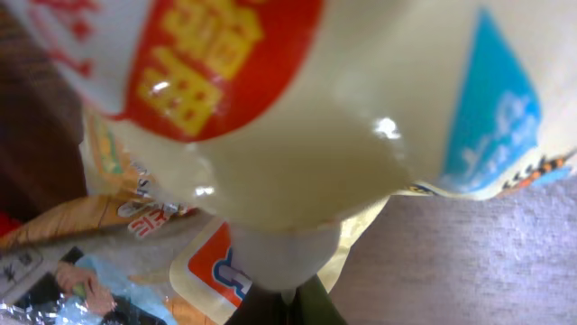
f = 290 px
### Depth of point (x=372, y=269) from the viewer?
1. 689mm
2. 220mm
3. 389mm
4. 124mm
4

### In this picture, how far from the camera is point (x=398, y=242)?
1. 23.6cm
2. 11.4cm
2

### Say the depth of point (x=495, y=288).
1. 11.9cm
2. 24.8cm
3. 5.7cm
1

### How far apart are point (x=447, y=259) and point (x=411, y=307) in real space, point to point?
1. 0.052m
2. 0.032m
2

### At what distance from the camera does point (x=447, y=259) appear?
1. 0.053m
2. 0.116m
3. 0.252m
2

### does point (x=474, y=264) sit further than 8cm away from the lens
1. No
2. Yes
2

